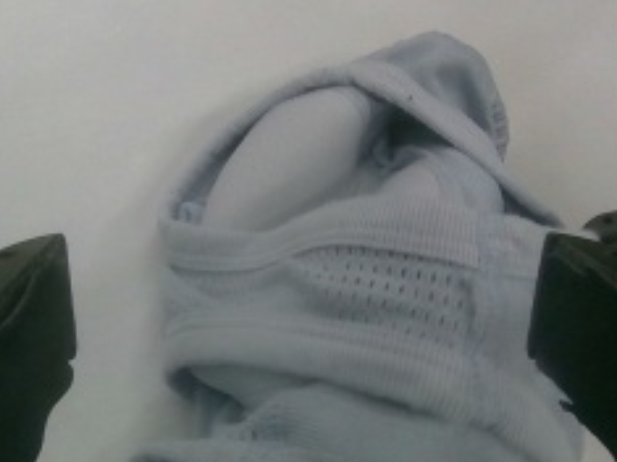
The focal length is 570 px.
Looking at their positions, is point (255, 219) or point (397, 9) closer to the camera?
point (255, 219)

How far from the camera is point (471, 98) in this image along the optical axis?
21.1 cm

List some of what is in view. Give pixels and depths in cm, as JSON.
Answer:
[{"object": "garment", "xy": [345, 308], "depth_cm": 13.1}]

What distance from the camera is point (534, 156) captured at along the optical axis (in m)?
0.300

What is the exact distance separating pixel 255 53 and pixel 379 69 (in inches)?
3.77

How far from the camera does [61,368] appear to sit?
0.084 m

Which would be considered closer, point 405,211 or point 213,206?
point 405,211

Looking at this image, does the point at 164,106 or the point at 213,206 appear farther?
the point at 164,106

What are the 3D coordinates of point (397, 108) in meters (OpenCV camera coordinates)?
(0.030, -0.041, 0.197)

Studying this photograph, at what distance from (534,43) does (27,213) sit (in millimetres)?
304

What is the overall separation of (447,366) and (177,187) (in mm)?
135

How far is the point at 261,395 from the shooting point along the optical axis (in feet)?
0.446

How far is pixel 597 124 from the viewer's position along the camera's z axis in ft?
1.094

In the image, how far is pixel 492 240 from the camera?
0.129 m

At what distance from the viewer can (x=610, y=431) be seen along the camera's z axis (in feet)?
0.262

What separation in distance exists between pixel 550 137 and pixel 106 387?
10.01 inches

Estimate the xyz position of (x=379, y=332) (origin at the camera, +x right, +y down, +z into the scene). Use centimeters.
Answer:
(1.4, 2.1, 12.2)

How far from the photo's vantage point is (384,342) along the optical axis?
0.119m
